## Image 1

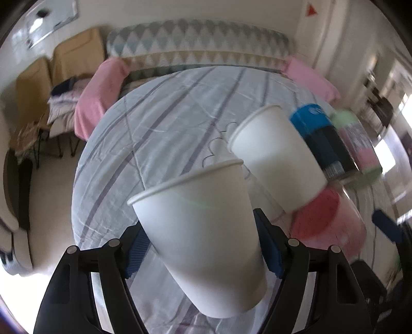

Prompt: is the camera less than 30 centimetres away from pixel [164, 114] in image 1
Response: yes

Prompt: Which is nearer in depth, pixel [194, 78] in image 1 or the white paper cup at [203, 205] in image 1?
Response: the white paper cup at [203, 205] in image 1

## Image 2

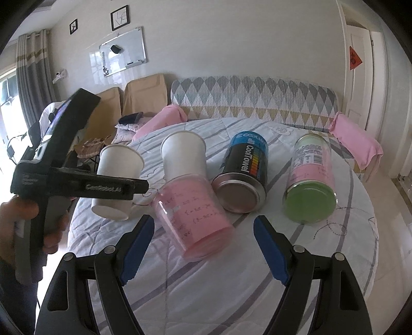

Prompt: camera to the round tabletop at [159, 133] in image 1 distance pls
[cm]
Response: approx. 18.9 centimetres

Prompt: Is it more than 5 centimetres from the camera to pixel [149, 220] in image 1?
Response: yes

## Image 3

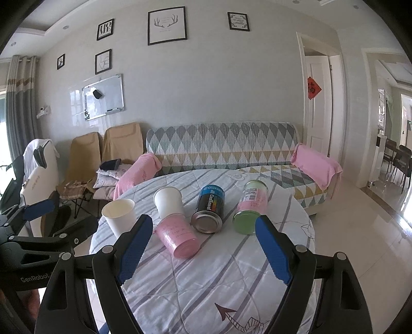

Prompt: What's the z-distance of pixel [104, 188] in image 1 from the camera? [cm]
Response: approx. 14.6 centimetres

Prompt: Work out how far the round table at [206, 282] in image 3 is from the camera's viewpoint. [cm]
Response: approx. 21.3 centimetres

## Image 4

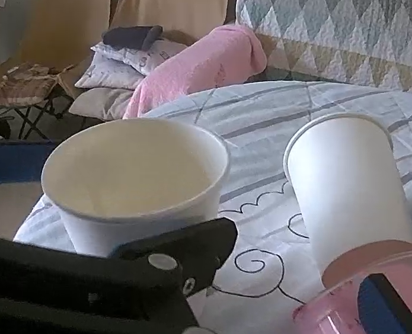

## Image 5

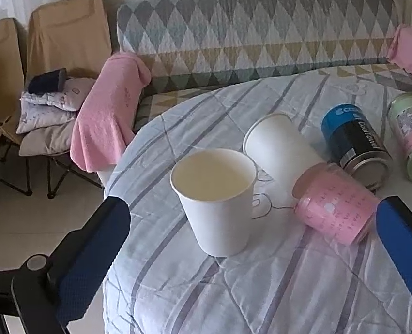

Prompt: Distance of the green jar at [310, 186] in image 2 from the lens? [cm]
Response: approx. 13.4 centimetres

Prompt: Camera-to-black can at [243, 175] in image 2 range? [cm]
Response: approx. 15.6 centimetres

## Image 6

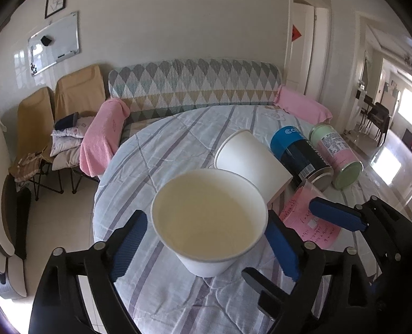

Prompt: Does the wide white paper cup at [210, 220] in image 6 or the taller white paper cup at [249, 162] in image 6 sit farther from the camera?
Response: the taller white paper cup

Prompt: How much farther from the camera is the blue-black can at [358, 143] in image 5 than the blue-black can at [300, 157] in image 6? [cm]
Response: 10.0 centimetres

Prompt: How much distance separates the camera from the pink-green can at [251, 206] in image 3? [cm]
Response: approx. 29.5 centimetres

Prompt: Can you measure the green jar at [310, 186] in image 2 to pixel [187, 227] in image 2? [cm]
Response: approx. 12.6 centimetres

